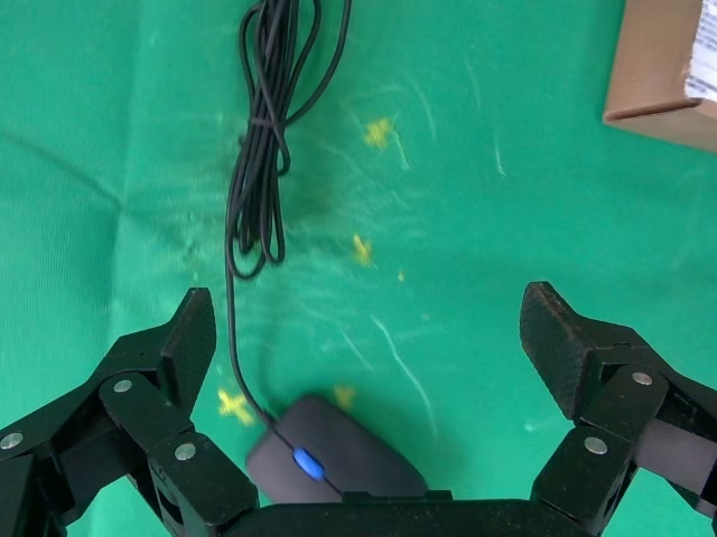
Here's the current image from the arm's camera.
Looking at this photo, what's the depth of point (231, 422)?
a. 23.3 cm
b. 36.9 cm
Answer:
a
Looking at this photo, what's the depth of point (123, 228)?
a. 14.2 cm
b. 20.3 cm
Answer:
b
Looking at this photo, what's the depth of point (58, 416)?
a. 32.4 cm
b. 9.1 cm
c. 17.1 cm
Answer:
b
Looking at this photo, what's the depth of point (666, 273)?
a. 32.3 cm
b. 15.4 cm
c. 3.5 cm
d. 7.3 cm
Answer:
a
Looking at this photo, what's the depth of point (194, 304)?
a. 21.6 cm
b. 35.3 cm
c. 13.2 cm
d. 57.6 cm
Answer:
c
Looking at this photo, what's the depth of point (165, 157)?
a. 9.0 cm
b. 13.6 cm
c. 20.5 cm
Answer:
c
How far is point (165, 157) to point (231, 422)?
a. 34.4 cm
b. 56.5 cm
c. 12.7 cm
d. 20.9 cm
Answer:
c
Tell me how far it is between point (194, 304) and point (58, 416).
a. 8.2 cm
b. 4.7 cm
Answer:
b
